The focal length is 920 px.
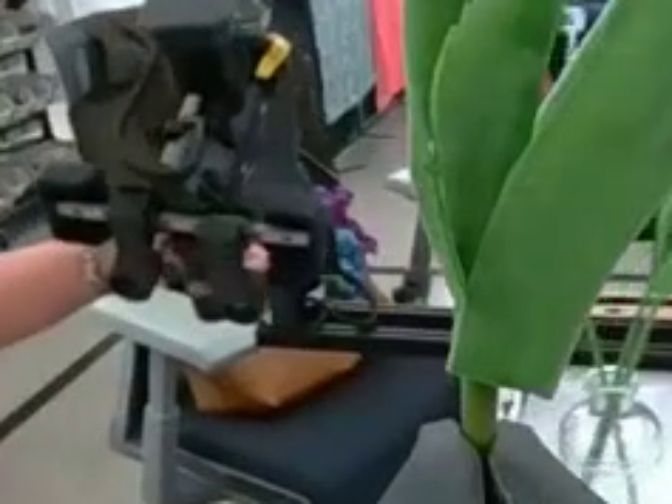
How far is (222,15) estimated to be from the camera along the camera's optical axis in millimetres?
590

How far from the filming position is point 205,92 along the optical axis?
62.8 cm

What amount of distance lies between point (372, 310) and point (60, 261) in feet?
1.002

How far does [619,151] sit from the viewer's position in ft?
0.330

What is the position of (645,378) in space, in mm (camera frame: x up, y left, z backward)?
(-115, -281, -814)

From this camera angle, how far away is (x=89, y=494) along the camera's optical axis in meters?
2.058

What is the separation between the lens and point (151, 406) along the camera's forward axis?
1.242m

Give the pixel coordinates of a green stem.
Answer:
(480,111)

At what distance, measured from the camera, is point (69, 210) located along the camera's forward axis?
61.7cm

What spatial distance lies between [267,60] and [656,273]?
30.5 centimetres

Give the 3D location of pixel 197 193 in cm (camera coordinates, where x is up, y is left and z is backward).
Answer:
(3.7, 8.9, -60.7)

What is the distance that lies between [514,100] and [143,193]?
52.3 centimetres

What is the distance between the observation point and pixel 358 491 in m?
1.171

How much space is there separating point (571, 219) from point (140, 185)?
1.740 feet

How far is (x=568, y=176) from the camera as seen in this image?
0.335ft
